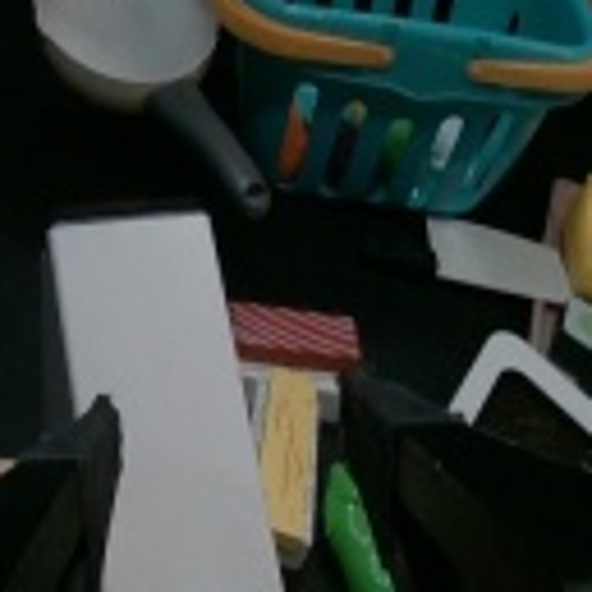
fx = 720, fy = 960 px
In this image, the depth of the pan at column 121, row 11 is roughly 46.9 cm.
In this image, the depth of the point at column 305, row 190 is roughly 49.7 cm.
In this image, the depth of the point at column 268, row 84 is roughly 43.8 cm.
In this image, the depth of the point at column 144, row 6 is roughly 47.3 cm.
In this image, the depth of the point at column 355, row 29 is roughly 40.9 cm.
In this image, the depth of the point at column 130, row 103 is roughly 43.4 cm.
